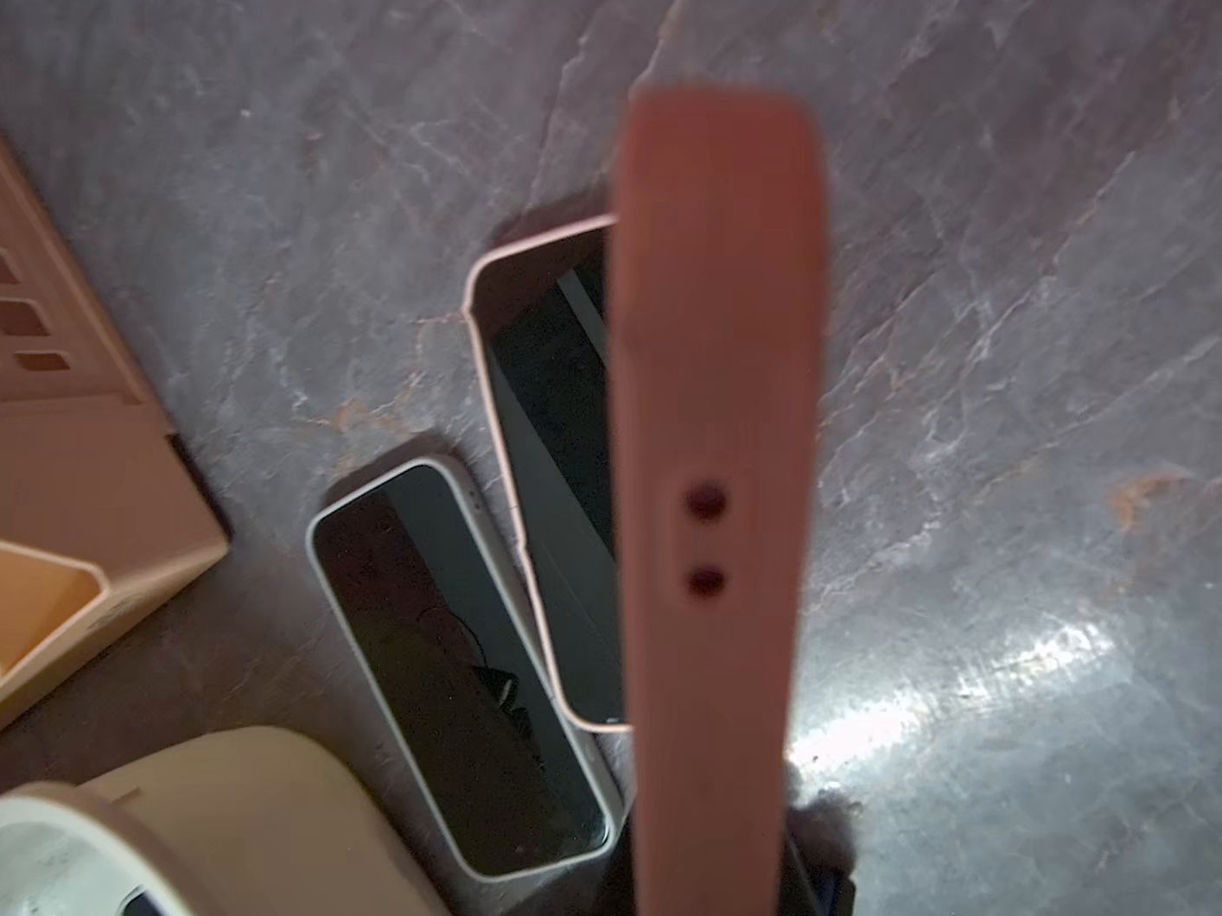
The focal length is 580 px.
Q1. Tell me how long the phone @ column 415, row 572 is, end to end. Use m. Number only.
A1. 0.152

